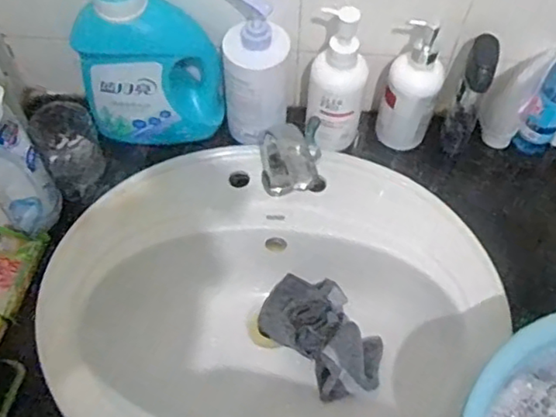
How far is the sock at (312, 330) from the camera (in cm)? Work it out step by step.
Edges: (276, 284), (374, 390)
True span ≈ 19.2 cm
Span in pixels = √((374 − 276)² + (390 − 284)²) = 144 px
Focal length ≈ 610 px
Distance from the camera = focal length × true span ÷ span in pixels = 610 × 19.2 ÷ 144 = 81.3 cm
